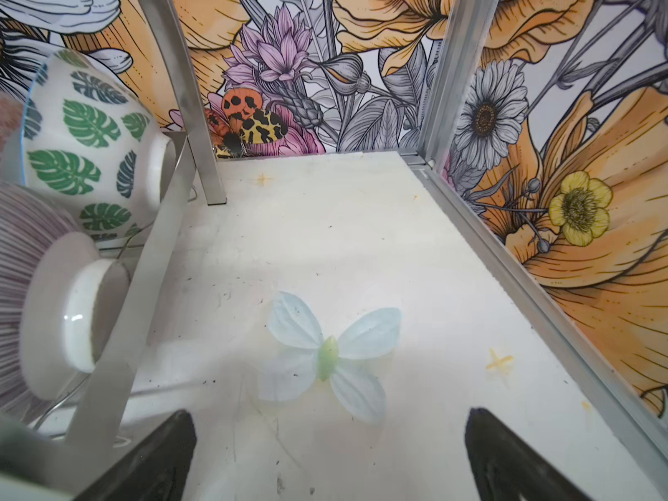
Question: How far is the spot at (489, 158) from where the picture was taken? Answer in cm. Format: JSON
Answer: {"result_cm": 37.9}

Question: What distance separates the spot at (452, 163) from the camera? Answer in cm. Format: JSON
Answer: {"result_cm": 45.3}

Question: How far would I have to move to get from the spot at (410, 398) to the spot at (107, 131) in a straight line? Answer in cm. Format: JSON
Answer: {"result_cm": 24.0}

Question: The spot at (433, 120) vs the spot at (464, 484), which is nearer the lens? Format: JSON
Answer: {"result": "spot at (464, 484)"}

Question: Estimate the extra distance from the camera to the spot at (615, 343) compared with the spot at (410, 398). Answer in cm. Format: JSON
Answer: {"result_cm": 7.1}

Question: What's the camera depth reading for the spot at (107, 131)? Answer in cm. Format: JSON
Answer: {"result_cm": 16.6}

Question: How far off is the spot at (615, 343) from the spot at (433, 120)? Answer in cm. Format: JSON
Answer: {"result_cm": 34.8}

